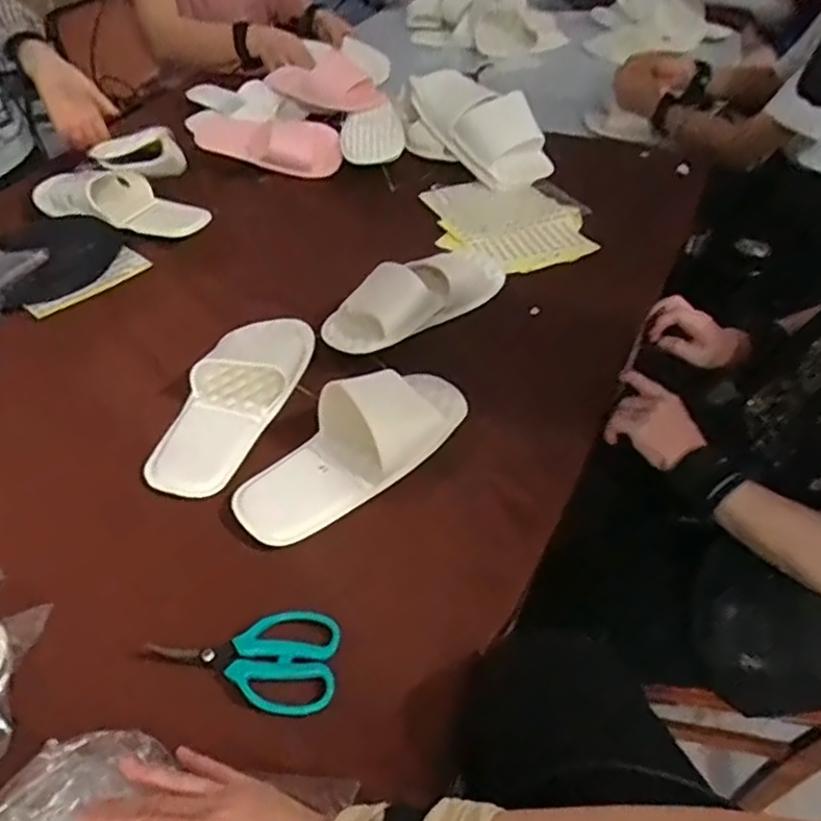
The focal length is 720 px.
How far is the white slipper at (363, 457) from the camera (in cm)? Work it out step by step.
Edge pixels: (258, 542), (428, 374)
Actual size across the line of sight ~ 23.2 cm
Apparent size = sqrt((428 - 258)**2 + (542 - 374)**2) = 239 px
Distance from the camera = focal length * actual size / apparent size = 720 * 23.2 / 239 = 69.9 cm
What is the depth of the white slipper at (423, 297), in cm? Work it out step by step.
Edge pixels: (321, 337), (493, 260)
Actual size across the line of sight ~ 22.6 cm
Apparent size = sqrt((493 - 321)**2 + (337 - 260)**2) = 188 px
Distance from the camera = focal length * actual size / apparent size = 720 * 22.6 / 188 = 86.6 cm
